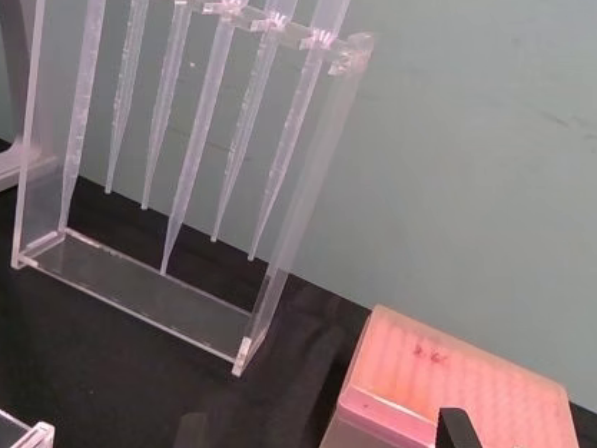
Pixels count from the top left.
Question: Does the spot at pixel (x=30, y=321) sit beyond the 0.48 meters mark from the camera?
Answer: nope

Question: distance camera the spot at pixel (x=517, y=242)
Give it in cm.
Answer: approximately 65 centimeters

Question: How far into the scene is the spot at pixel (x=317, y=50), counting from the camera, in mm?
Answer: approximately 253 millimeters

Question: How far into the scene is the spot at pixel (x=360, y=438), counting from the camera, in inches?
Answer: approximately 10 inches

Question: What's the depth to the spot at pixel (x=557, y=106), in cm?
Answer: approximately 58 centimeters

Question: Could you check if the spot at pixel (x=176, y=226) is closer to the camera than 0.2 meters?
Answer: nope

